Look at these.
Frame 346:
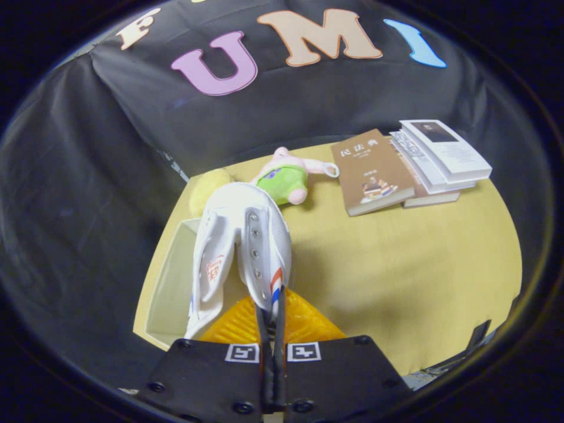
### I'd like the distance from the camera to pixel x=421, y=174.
36.1 centimeters.

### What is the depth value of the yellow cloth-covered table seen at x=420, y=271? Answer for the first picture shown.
29.3 centimeters.

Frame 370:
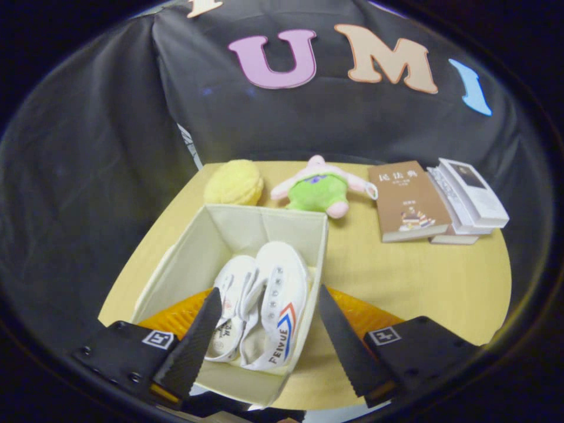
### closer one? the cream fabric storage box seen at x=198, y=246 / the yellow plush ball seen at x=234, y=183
The cream fabric storage box.

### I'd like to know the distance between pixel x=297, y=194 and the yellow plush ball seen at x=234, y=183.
16.2 centimeters.

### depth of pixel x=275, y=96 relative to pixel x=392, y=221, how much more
19.5 centimeters.

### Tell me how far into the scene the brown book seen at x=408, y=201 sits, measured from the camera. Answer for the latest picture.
38.8 centimeters.

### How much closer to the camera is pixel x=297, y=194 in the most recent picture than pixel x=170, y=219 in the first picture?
26.3 centimeters.

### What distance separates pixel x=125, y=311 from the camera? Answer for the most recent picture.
31.5 centimeters.

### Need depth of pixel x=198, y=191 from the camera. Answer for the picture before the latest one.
52.0 centimeters.

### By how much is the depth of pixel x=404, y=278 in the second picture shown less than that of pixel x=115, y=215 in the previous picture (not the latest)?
27.7 centimeters.

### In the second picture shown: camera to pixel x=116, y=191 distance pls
52.4 centimeters.

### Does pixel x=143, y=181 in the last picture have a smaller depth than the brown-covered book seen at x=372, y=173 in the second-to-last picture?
No.

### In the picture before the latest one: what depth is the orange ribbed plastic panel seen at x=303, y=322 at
9.0 centimeters.

